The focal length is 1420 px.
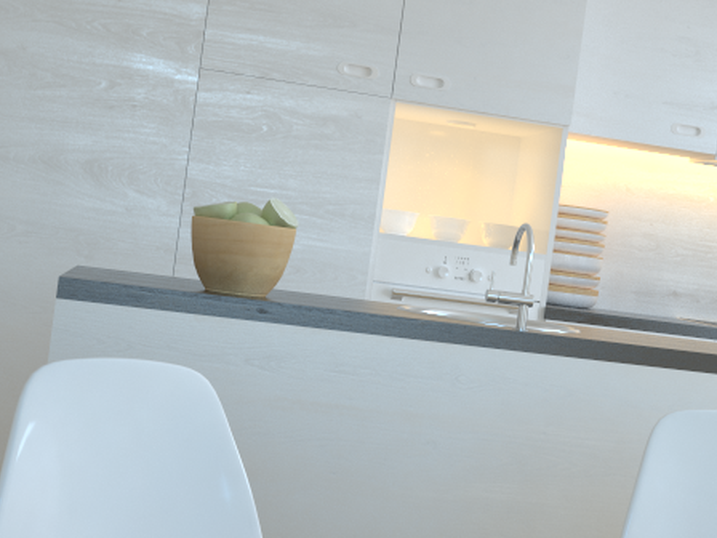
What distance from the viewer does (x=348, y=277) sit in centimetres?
453

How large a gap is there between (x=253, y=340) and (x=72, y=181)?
1881 millimetres

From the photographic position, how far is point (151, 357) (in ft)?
8.75

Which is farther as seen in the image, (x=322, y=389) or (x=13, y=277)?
(x=13, y=277)

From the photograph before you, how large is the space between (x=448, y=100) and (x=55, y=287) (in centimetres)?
135

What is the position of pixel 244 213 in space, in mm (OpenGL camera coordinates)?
(-220, 108, -2794)

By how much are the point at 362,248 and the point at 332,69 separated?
57 centimetres

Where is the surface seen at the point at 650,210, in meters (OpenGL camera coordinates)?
(1.10, 0.22, -5.27)

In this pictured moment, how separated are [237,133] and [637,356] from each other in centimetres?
200

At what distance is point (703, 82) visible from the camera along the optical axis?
487 centimetres

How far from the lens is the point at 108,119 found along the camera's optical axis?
441cm

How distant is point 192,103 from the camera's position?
4.44 meters

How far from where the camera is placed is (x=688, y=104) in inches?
192

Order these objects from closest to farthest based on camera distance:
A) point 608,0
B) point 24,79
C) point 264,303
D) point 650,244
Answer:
point 264,303, point 24,79, point 608,0, point 650,244

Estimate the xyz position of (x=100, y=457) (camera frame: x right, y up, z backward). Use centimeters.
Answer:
(-31, -23, -177)

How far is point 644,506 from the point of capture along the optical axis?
2033 millimetres

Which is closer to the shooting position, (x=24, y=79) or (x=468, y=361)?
(x=468, y=361)

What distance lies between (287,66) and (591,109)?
108 centimetres

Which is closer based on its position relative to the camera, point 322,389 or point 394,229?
point 322,389

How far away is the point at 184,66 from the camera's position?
4.44 m

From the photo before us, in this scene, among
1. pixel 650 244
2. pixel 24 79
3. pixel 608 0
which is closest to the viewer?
pixel 24 79

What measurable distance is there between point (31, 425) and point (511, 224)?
3592mm

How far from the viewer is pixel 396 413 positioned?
2.73 meters
